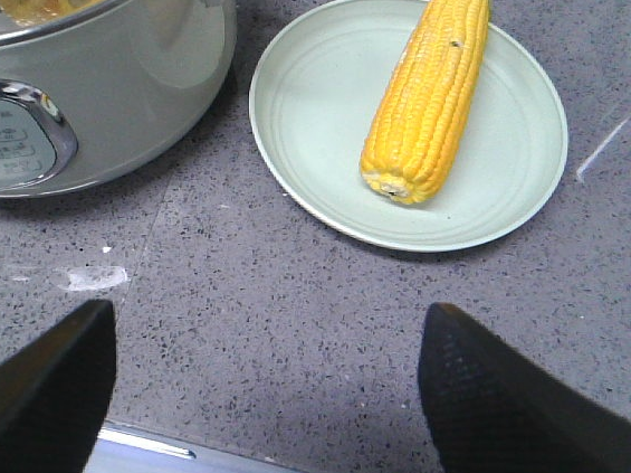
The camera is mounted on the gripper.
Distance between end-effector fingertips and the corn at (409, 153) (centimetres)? About 20.7 cm.
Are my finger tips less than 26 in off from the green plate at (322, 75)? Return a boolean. True
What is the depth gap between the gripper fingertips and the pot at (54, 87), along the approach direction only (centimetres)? About 14.4 cm.
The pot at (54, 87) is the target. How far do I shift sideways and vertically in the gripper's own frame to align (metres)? 0.094 m to the left / 0.031 m up.
